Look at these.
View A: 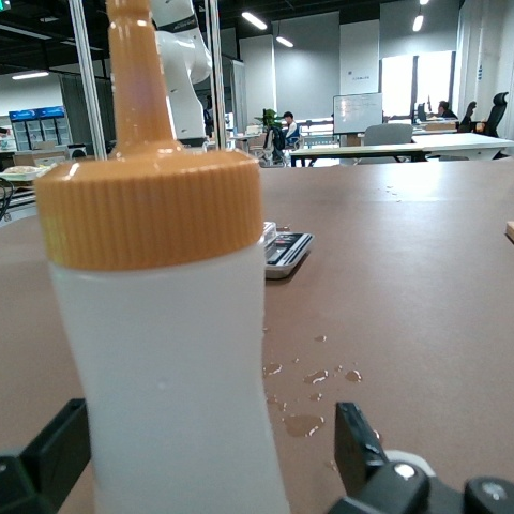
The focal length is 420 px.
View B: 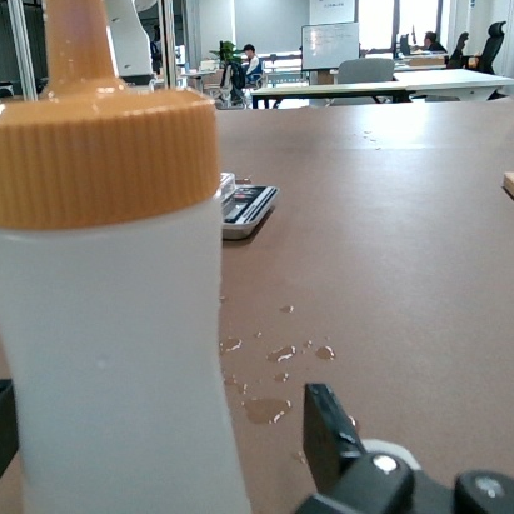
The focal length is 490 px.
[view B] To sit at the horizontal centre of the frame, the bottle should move right.
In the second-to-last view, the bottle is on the left.
